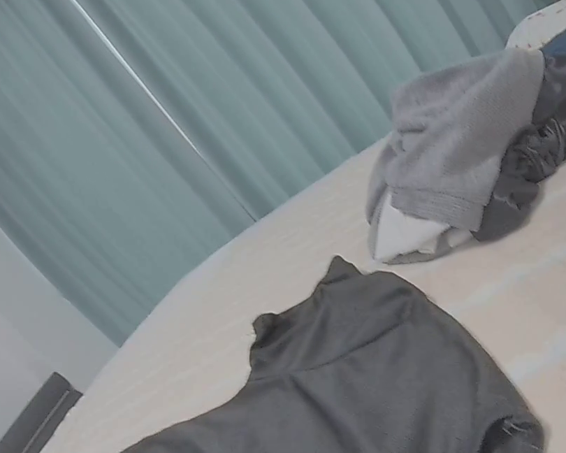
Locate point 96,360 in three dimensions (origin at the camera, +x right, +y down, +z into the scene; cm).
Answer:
(-137.6, 88.2, 239.5)

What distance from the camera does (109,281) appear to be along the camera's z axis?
2257 mm

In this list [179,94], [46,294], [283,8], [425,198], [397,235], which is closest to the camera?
[425,198]

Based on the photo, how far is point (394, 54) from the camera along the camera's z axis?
1.39 meters

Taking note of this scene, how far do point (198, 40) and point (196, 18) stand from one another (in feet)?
0.31

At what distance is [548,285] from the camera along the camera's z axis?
0.602 feet

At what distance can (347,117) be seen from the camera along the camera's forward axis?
1.52 m

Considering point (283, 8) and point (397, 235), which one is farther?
point (283, 8)

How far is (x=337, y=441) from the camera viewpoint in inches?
7.46

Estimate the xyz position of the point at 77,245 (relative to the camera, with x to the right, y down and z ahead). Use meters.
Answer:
(-1.288, 0.065, 2.196)

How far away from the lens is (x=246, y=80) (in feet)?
5.15

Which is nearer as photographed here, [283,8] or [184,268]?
[283,8]

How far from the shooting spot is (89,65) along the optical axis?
1714 millimetres

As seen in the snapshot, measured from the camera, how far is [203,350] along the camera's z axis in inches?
21.42

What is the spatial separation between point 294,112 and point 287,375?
141.6cm

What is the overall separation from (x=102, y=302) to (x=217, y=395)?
2313 mm

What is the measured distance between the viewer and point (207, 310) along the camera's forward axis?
0.76 meters

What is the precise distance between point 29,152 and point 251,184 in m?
1.40

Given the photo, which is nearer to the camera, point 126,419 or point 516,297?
point 516,297

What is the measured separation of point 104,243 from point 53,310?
745 millimetres

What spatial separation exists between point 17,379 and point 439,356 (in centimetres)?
267.6

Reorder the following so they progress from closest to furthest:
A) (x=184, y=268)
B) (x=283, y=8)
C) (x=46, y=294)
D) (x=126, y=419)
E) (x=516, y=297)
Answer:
(x=516, y=297), (x=126, y=419), (x=283, y=8), (x=184, y=268), (x=46, y=294)

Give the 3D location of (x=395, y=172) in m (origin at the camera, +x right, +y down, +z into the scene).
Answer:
(0.093, -0.048, 0.303)
